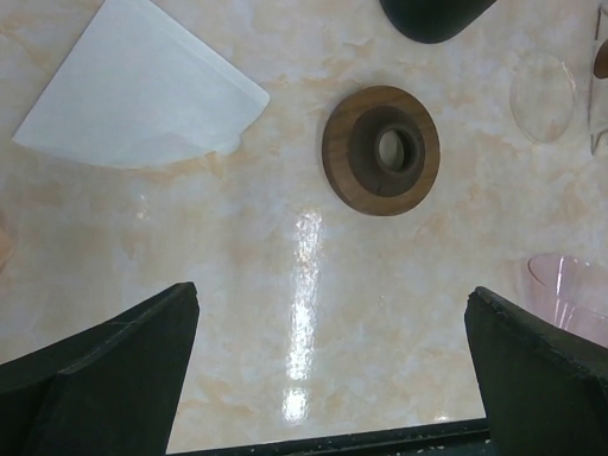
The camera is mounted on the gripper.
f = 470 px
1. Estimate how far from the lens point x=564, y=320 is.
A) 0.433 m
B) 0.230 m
A
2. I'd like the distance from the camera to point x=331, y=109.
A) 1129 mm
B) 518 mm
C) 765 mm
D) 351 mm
D
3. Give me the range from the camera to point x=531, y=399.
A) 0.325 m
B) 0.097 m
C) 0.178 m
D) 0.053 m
B
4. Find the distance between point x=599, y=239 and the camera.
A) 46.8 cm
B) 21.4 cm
A
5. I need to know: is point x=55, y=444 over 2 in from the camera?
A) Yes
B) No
A
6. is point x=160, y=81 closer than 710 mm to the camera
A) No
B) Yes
B
